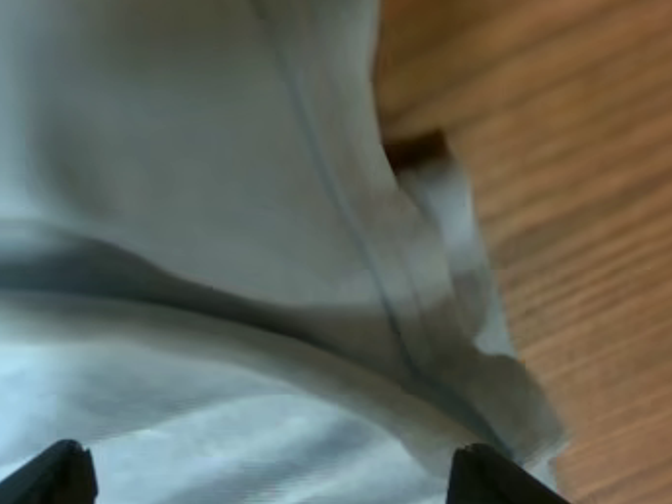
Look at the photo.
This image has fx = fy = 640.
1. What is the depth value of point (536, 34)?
5 inches
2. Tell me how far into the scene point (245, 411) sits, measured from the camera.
6 inches
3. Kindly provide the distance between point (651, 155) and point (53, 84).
5 inches
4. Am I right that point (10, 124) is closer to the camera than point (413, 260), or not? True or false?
true
